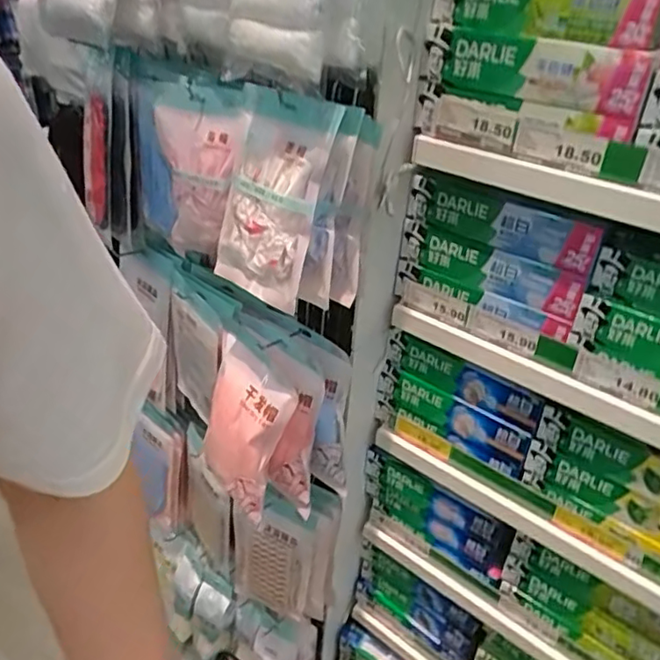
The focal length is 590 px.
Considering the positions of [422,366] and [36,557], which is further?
[422,366]

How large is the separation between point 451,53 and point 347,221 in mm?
234

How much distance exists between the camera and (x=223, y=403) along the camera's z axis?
2.508ft

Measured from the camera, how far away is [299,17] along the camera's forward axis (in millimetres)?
499

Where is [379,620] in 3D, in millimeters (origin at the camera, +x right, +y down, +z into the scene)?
(95, 556, 1140)

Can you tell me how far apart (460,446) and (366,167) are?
42.8 cm

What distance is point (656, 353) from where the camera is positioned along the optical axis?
0.631 m

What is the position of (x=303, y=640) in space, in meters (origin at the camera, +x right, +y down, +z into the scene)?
(-0.048, 0.559, 1.070)

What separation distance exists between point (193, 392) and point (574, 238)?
575 mm

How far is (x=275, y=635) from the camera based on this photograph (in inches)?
40.81

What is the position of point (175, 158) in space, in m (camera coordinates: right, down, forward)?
(-0.177, -0.196, 0.679)

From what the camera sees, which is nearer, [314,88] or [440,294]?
[314,88]

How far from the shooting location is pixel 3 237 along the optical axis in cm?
21.8

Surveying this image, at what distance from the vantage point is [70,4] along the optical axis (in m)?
0.616

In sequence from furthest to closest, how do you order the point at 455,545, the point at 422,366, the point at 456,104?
the point at 455,545 → the point at 422,366 → the point at 456,104

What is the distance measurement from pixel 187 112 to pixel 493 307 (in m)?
0.425

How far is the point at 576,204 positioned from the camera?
0.607 metres

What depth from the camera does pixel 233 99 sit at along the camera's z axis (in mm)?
633

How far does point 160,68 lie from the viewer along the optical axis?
0.735m

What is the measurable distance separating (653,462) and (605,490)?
7.7cm

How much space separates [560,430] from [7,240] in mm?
680

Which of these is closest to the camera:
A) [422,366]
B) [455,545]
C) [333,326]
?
[333,326]

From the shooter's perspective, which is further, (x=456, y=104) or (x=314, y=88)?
(x=456, y=104)
